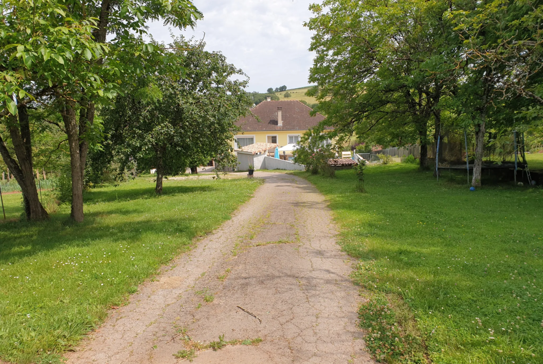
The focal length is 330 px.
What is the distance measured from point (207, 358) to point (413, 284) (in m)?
2.88

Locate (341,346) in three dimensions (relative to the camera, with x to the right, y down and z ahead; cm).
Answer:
(70, 165, 330)

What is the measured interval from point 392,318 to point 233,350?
5.86 feet

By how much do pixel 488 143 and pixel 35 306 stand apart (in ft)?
50.4

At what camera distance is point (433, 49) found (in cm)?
1538

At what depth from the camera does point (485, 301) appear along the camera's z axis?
3.88 m

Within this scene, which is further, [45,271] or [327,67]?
[327,67]

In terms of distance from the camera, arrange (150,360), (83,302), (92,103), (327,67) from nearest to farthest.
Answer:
(150,360) < (83,302) < (92,103) < (327,67)

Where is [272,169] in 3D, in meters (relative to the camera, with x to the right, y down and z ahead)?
(0.12, -1.28, 34.69)

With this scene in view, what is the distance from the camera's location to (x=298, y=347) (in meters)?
3.29

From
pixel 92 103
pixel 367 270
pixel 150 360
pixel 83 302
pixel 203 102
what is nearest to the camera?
pixel 150 360

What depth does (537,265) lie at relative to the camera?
16.3 ft

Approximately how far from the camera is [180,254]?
6.47 metres

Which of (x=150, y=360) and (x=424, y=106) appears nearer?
(x=150, y=360)

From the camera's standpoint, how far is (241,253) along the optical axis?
251 inches

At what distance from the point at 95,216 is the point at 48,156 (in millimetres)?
3789

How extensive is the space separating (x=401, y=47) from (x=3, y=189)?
27593 millimetres

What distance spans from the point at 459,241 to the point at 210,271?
476 centimetres

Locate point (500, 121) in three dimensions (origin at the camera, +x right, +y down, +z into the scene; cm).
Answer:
(953, -253, 1367)

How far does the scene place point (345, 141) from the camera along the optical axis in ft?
66.8

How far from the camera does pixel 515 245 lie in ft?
19.6

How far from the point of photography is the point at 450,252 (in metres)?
5.72
